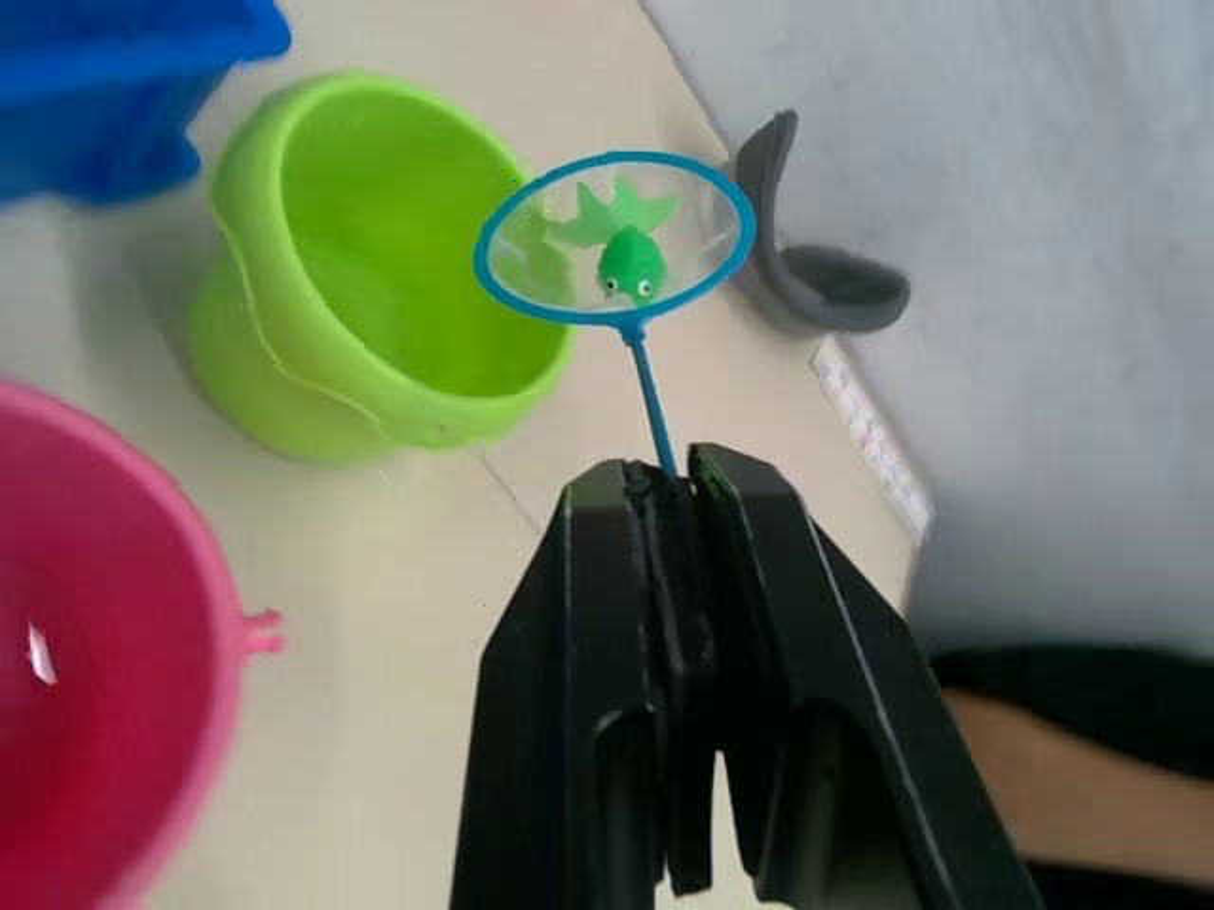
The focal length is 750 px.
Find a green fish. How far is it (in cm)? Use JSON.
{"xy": [630, 262], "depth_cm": 19.1}
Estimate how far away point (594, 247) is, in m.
0.196
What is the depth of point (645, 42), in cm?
57.5
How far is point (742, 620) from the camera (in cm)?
6.4
